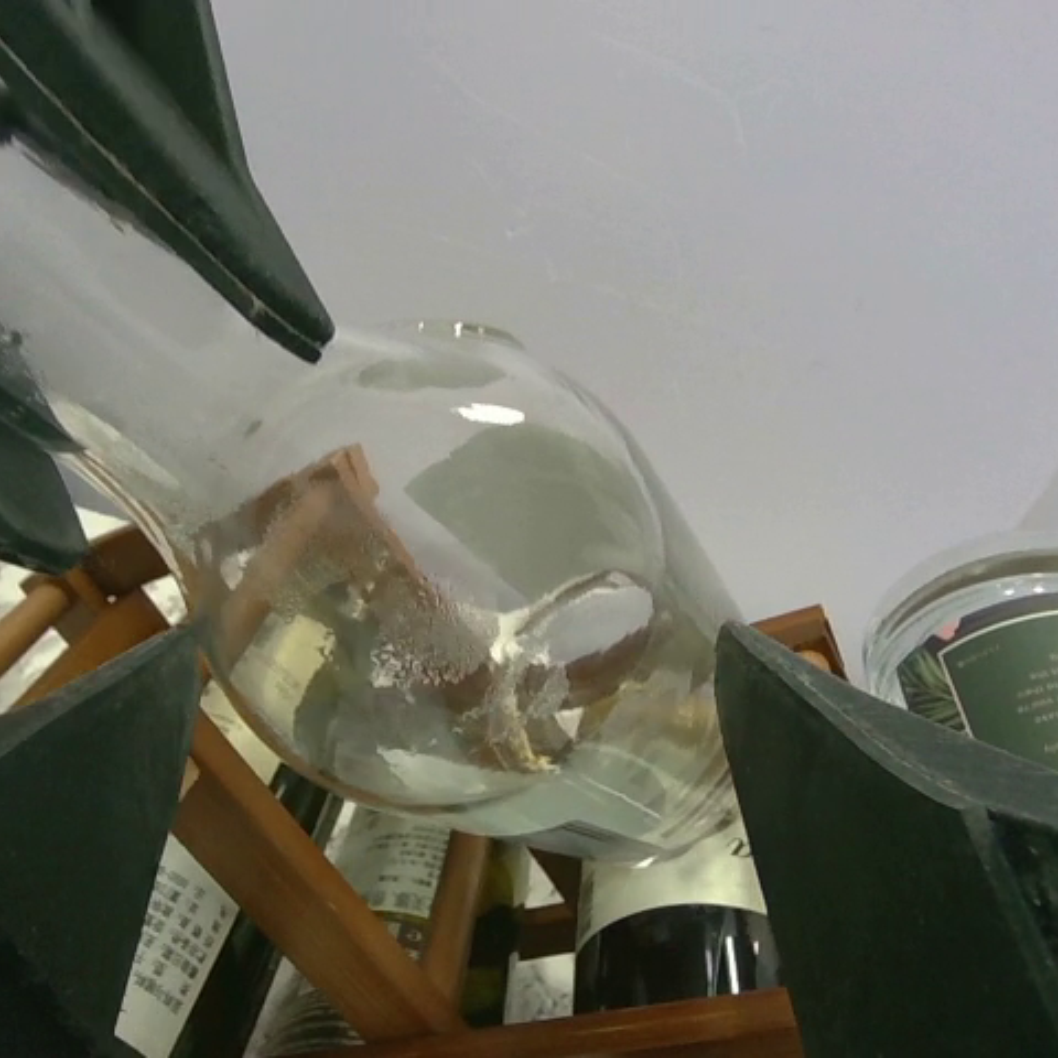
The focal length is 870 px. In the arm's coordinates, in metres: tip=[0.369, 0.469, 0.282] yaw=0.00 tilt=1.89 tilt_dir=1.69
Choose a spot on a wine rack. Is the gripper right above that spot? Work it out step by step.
Wine rack: at (400, 1001)
Spot straight below the gripper: (353, 904)
Offset right in the image: about 0.016 m
Offset up in the image: about -0.007 m
Image right, in the arm's axes = (cos(yaw), sin(yaw)) = (cos(0.00), sin(0.00)) = (1.000, 0.000)
Image up, in the arm's axes = (-sin(yaw), cos(yaw)) = (0.000, 1.000)
Move = offset right * image right + offset up * image up = 0.016 * (1.000, 0.000) + (-0.007) * (0.000, 1.000) = (0.016, -0.007) m
Goal = tip + move = (0.369, 0.469) + (0.016, -0.007) = (0.385, 0.462) m
Distance to move = sqrt(0.016^2 + (-0.007)^2) = 0.017 m
Lined up (within 0.02 m)? 0.017 < 0.02, so yes
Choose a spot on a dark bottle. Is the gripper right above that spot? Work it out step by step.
Dark bottle: at (673, 926)
Spot straight below the gripper: (353, 904)
Offset right in the image: about 0.088 m
Offset up in the image: about 0.026 m (measured in the arm's xy plane; from this camera angle, the point appears below the landing spot)
Image right, in the arm's axes = (cos(yaw), sin(yaw)) = (cos(0.00), sin(0.00)) = (1.000, 0.000)
Image up, in the arm's axes = (-sin(yaw), cos(yaw)) = (0.000, 1.000)
Move = offset right * image right + offset up * image up = 0.088 * (1.000, 0.000) + 0.026 * (0.000, 1.000) = (0.088, 0.026) m
Goal = tip + move = (0.369, 0.469) + (0.088, 0.026) = (0.457, 0.495) m
Distance to move = sqrt(0.088^2 + 0.026^2) = 0.092 m
Lined up (within 0.02 m)? 0.092 >= 0.02, so no
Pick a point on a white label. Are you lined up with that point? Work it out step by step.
White label: at (713, 871)
Spot straight below the gripper: (353, 904)
Offset right in the image: about 0.097 m
Offset up in the image: about 0.038 m
Image right, in the arm's axes = (cos(yaw), sin(yaw)) = (cos(0.00), sin(0.00)) = (1.000, 0.000)
Image up, in the arm's axes = (-sin(yaw), cos(yaw)) = (0.000, 1.000)
Move = offset right * image right + offset up * image up = 0.097 * (1.000, 0.000) + 0.038 * (0.000, 1.000) = (0.097, 0.038) m
Goal = tip + move = (0.369, 0.469) + (0.097, 0.038) = (0.466, 0.507) m
Distance to move = sqrt(0.097^2 + 0.038^2) = 0.104 m
Lined up (within 0.02 m)? 0.104 >= 0.02, so no
